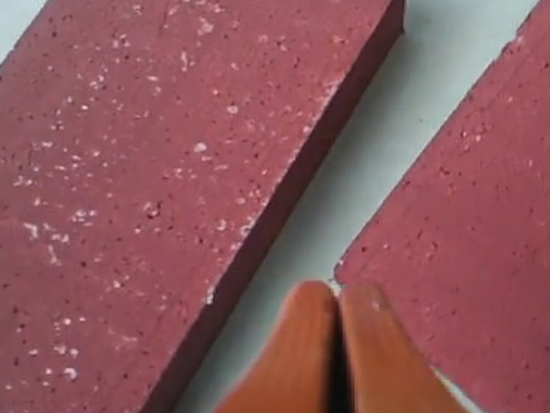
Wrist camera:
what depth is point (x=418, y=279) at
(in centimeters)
24.2 cm
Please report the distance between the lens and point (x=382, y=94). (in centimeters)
31.6 cm
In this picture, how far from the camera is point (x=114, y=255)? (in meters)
0.266 m
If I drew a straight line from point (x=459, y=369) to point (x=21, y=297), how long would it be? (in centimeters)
15.1 cm
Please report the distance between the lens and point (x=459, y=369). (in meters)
0.235 m
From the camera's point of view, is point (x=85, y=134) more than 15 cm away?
yes
